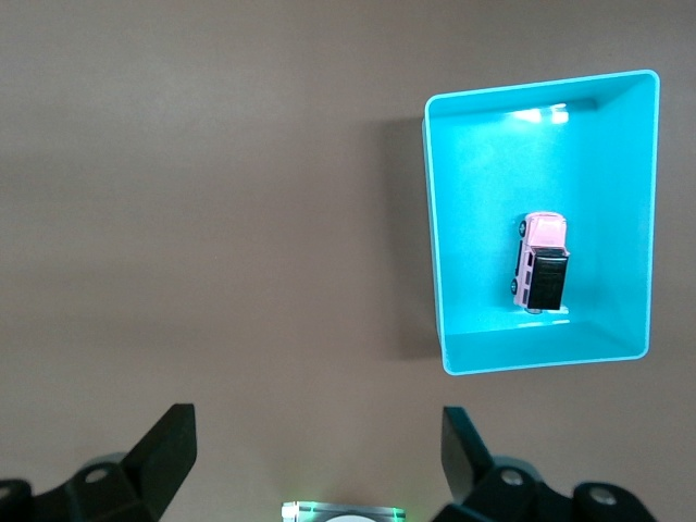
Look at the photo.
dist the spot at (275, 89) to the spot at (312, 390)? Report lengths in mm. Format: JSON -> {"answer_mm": 424}
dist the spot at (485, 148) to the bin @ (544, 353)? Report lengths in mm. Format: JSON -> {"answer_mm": 270}
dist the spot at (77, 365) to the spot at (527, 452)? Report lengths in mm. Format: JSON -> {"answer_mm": 695}
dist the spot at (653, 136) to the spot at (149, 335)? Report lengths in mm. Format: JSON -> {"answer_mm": 674}
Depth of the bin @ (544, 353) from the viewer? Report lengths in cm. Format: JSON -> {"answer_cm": 51.7}
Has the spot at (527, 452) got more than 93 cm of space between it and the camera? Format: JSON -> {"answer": false}
